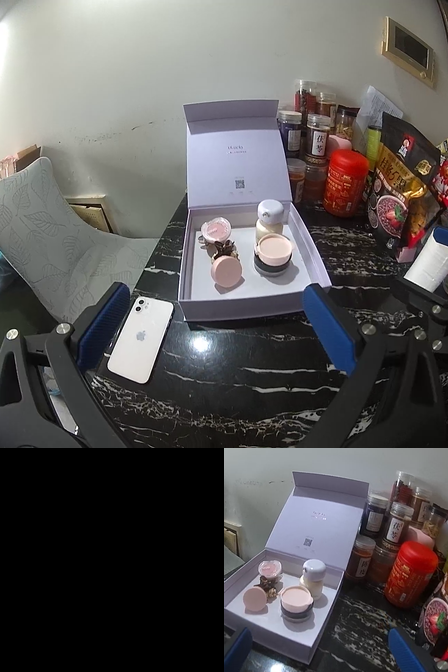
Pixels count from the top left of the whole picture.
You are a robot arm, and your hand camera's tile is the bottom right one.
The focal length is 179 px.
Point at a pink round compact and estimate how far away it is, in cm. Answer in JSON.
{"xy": [254, 598], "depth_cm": 35.1}
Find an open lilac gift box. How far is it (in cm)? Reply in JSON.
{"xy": [275, 642], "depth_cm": 28.2}
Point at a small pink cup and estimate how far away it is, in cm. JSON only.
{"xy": [270, 568], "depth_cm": 41.2}
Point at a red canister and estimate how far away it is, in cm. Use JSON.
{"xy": [409, 574], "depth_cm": 37.2}
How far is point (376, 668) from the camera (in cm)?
29.2
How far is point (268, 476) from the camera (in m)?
0.70
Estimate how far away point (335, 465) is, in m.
0.53
